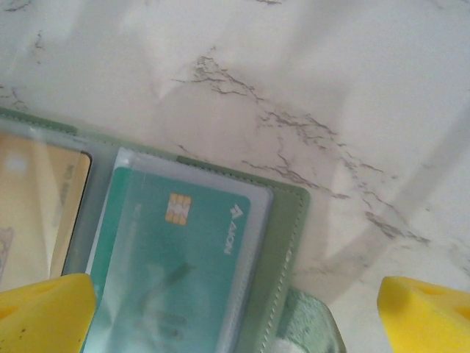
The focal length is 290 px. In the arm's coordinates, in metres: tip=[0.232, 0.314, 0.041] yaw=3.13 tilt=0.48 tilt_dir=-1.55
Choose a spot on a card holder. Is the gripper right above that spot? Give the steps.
Card holder: pixel (272, 272)
Spot straight below the gripper: (237, 273)
Offset right in the image ~ 0.014 m
Offset up in the image ~ -0.001 m
Image right, in the arm's axes = (cos(yaw), sin(yaw)) = (cos(3.13), sin(3.13)) = (-1.000, 0.012)
Image up, in the arm's axes = (-sin(yaw), cos(yaw)) = (-0.012, -1.000)
Move = offset right * image right + offset up * image up = 0.014 * (-1.000, 0.012) + (-0.001) * (-0.012, -1.000) = (-0.014, 0.001) m
Target = tip + move = (0.232, 0.314) + (-0.014, 0.001) = (0.218, 0.315) m
Length of the move = sqrt((-0.014)**2 + 0.001**2) = 0.014 m
Lined up (within 0.02 m)? 0.014 < 0.02, so yes
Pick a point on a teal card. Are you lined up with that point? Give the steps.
Teal card: pixel (164, 270)
Spot straight below the gripper: (237, 273)
Offset right in the image ~ -0.029 m
Offset up in the image ~ 0.002 m
Image right, in the arm's axes = (cos(yaw), sin(yaw)) = (cos(3.13), sin(3.13)) = (-1.000, 0.012)
Image up, in the arm's axes = (-sin(yaw), cos(yaw)) = (-0.012, -1.000)
Move = offset right * image right + offset up * image up = -0.029 * (-1.000, 0.012) + 0.002 * (-0.012, -1.000) = (0.029, -0.002) m
Target = tip + move = (0.232, 0.314) + (0.029, -0.002) = (0.261, 0.312) m
Length of the move = sqrt(0.029**2 + (-0.002)**2) = 0.029 m
Lined up (within 0.02 m)? 0.029 >= 0.02, so no
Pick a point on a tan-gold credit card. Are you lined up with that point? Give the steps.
Tan-gold credit card: pixel (42, 176)
Spot straight below the gripper: (237, 273)
Offset right in the image ~ -0.083 m
Offset up in the image ~ 0.038 m
Image right, in the arm's axes = (cos(yaw), sin(yaw)) = (cos(3.13), sin(3.13)) = (-1.000, 0.012)
Image up, in the arm's axes = (-sin(yaw), cos(yaw)) = (-0.012, -1.000)
Move = offset right * image right + offset up * image up = -0.083 * (-1.000, 0.012) + 0.038 * (-0.012, -1.000) = (0.083, -0.039) m
Target = tip + move = (0.232, 0.314) + (0.083, -0.039) = (0.315, 0.275) m
Length of the move = sqrt(0.083**2 + (-0.039)**2) = 0.092 m
Lined up (within 0.02 m)? 0.092 >= 0.02, so no
